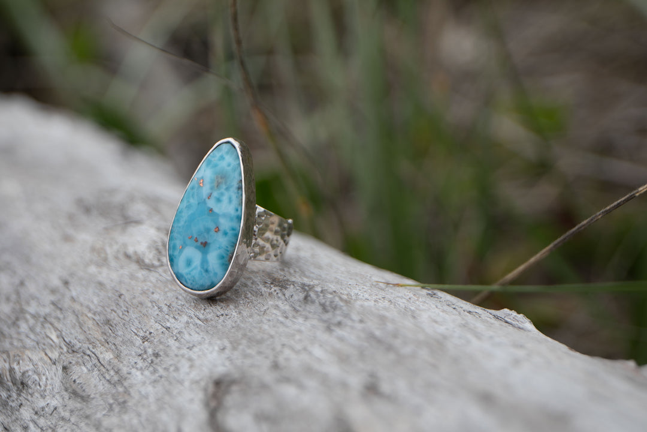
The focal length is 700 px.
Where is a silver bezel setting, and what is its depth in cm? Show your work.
Pixel: (244, 227)
Edges: (215, 296), (244, 143)
Size in the image = √((244 − 215)² + (296 − 143)²) = 156 px
Real size ≈ 2.8 cm
Distance = focal length × real size / size in the image = 700 × 2.8 / 156 = 12.6 cm
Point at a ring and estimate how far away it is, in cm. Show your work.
Pixel: (221, 223)
Edges: (205, 297), (240, 141)
Size in the image = √((240 − 205)² + (297 − 141)²) = 160 px
Real size ≈ 2.9 cm
Distance = focal length × real size / size in the image = 700 × 2.9 / 160 = 12.7 cm
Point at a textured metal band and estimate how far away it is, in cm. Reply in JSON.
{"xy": [269, 236], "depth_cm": 13.6}
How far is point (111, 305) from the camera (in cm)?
12.9
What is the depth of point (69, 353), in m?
0.12
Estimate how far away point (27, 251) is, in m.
0.15
